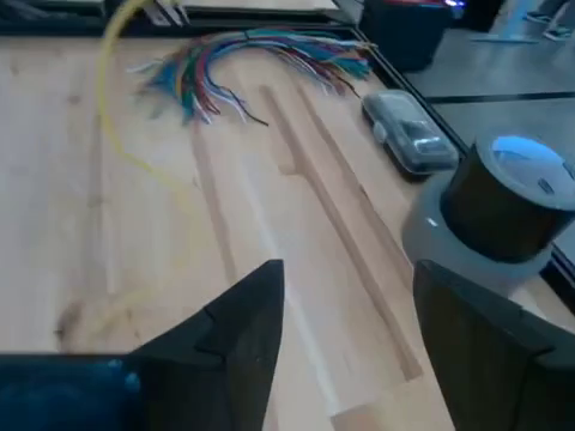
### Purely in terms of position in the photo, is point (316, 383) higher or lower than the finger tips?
In the photo, point (316, 383) appears lower than the finger tips.

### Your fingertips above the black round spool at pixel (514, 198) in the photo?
No.

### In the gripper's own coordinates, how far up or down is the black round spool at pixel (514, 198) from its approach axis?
The gripper's vertical error to the black round spool at pixel (514, 198), expressed in its own frame, is 3.8cm down.

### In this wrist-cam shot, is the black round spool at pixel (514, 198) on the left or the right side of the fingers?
It's right for the black round spool at pixel (514, 198).

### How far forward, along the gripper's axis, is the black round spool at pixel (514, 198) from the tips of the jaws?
Approximately 18.3cm.

